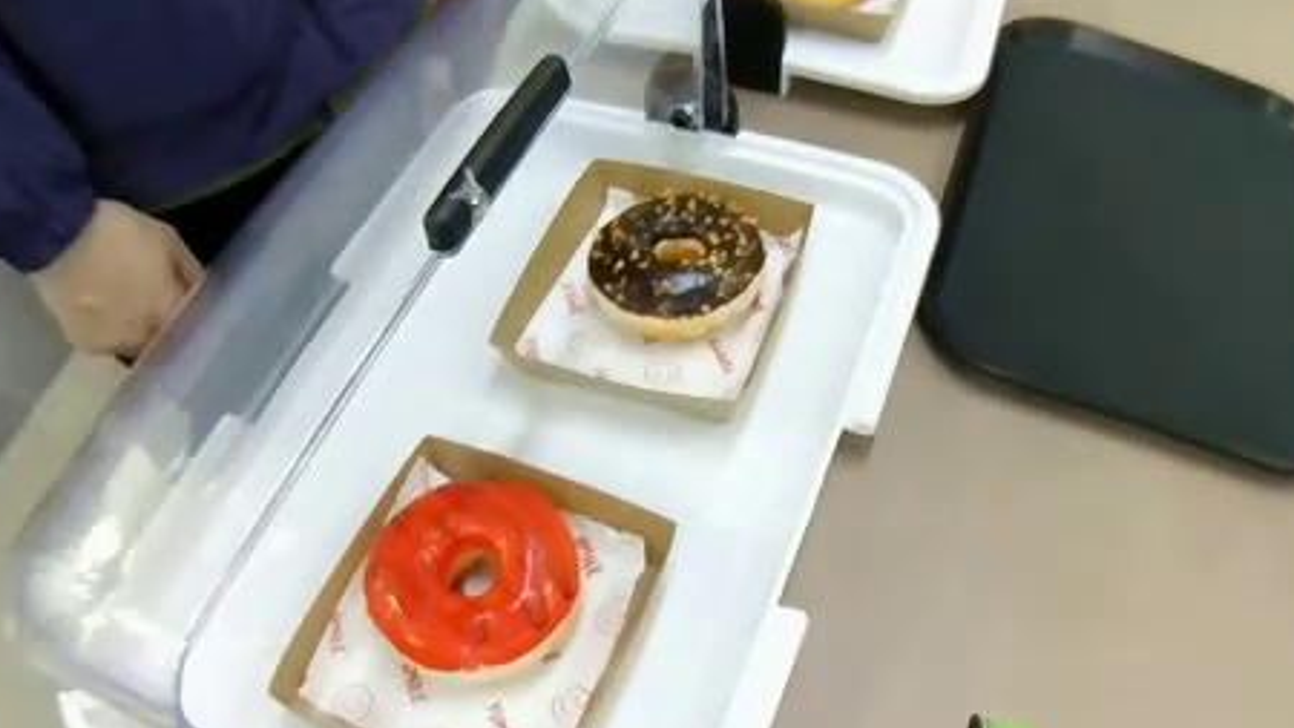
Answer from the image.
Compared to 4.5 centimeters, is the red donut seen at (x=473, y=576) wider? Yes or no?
Yes.
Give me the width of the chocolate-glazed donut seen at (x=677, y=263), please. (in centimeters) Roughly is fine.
About 9 centimeters.
